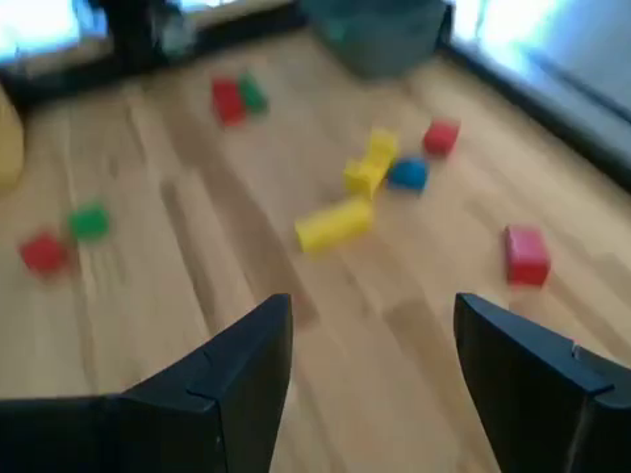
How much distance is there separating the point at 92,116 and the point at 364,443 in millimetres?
505

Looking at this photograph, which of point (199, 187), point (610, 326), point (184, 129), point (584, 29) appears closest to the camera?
point (610, 326)

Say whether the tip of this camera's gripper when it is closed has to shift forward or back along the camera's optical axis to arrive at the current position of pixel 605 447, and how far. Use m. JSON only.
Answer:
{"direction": "back", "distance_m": 0.055}

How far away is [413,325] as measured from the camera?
1.119ft

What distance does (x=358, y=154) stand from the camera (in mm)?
469

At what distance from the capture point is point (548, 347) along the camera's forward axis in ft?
0.238

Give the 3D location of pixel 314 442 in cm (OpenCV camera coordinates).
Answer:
(0.0, 14.2, 29.6)

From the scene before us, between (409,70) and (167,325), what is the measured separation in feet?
1.407

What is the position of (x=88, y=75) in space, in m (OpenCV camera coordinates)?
(-0.299, -0.213, 0.582)

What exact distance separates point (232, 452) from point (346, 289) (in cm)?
30.4

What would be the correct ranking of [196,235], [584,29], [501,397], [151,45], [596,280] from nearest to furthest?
[501,397]
[596,280]
[196,235]
[151,45]
[584,29]

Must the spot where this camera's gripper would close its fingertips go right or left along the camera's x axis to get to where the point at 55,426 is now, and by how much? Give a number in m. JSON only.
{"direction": "left", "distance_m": 0.039}

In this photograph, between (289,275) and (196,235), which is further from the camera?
(196,235)

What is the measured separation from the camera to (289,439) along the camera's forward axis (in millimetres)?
299

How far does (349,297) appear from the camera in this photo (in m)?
0.362

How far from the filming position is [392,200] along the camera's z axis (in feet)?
1.391

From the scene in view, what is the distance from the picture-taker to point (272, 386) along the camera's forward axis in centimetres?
8.7

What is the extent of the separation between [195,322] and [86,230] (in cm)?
15.7

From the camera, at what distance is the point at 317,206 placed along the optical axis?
0.427 m

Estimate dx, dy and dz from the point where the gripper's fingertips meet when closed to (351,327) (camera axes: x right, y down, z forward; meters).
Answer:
(0.013, 0.055, 0.236)

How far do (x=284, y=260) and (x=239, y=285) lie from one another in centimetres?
4.5

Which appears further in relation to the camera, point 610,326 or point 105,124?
point 105,124

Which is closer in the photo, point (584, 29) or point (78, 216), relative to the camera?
point (78, 216)

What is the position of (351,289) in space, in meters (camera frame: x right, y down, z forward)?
(0.032, 0.045, 0.366)

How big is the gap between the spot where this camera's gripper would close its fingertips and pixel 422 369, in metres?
0.235

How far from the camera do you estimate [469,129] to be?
47.6cm

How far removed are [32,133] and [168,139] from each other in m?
0.180
